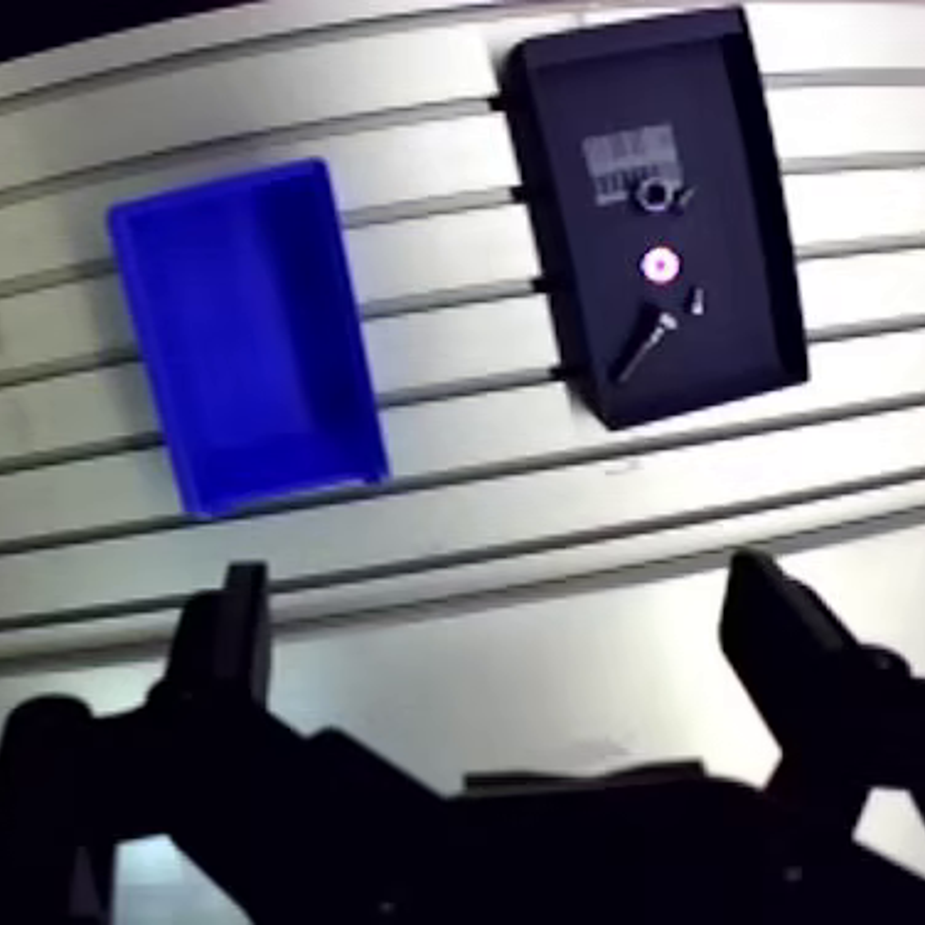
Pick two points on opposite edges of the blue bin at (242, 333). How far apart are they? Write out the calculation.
Physical size ~ 10.3 cm
Opposite edges: (143, 362), (360, 316)
Size in the image = sqrt((360 - 143)**2 + (362 - 316)**2) = 222 px
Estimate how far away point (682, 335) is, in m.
0.494
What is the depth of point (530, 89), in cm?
43.4
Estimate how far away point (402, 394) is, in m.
0.519
